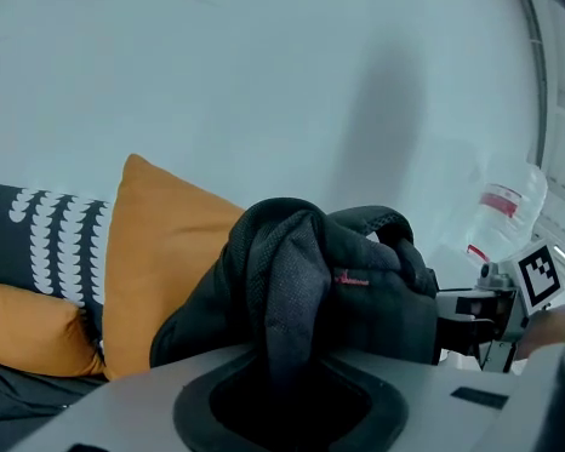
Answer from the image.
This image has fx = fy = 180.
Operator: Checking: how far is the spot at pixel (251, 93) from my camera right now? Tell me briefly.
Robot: Roughly 28.6 cm from the viewpoint.
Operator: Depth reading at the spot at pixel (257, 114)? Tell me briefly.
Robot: It's about 30.6 cm away.
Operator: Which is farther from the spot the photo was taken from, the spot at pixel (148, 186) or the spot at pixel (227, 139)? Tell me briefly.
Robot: It's the spot at pixel (227, 139).
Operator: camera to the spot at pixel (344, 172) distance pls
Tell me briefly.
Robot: Around 42.4 cm.
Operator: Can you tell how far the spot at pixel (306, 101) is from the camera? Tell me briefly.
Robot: Maybe 32.0 cm.
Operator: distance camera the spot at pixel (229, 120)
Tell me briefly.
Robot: Approximately 29.6 cm.
